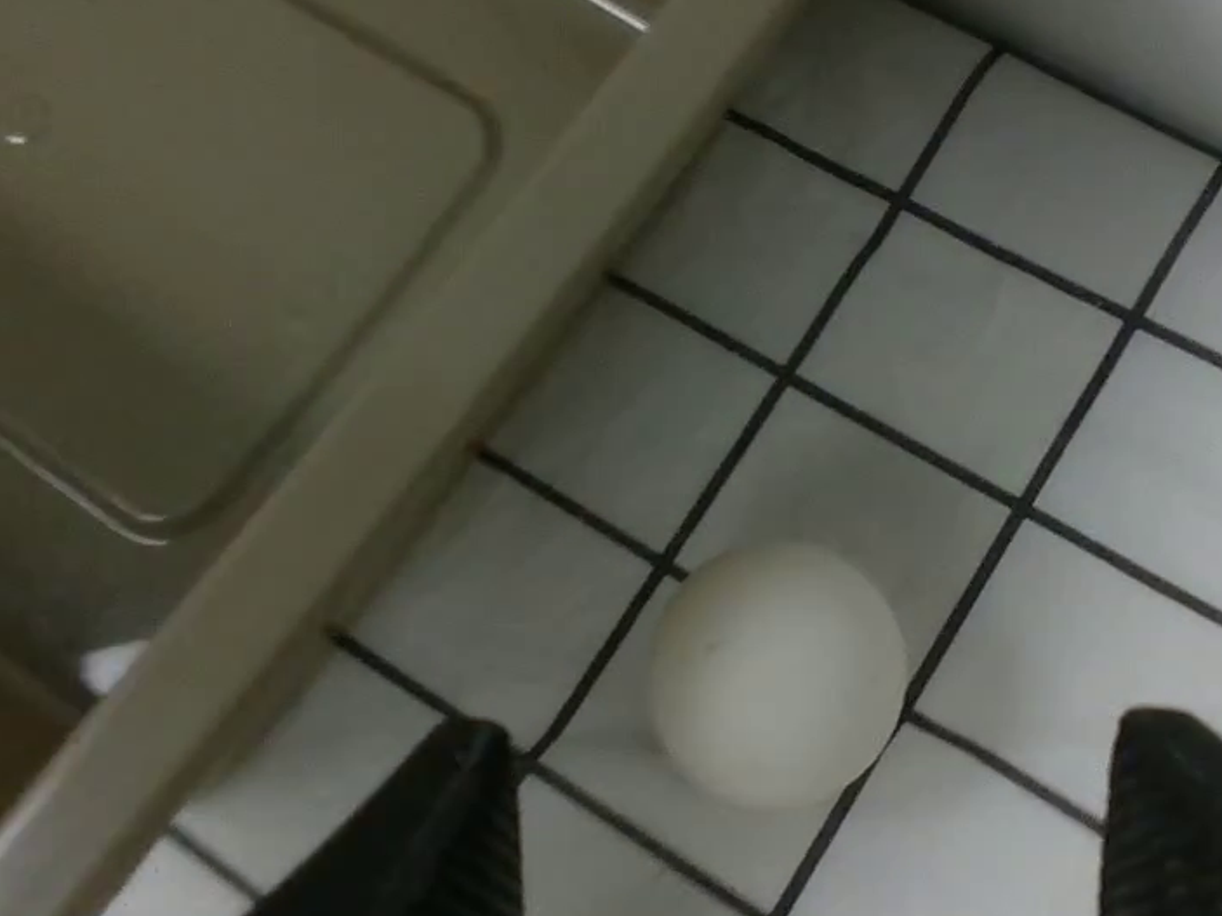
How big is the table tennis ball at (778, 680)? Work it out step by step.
Physical size ~ 4.2 cm
Endpoints: (778, 546), (778, 807)
Size in pixels = 807 - 546 = 261 px
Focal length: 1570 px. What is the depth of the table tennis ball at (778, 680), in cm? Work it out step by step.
Depth = focal length * physical size / size in pixels = 1570 * 4.2 / 261 = 25.3 cm
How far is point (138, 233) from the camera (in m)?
0.31
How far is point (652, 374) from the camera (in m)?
0.30
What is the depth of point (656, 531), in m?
0.28
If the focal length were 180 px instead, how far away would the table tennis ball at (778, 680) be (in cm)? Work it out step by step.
Depth = focal length * physical size / size in pixels = 180 * 4.2 / 261 = 2.9 cm
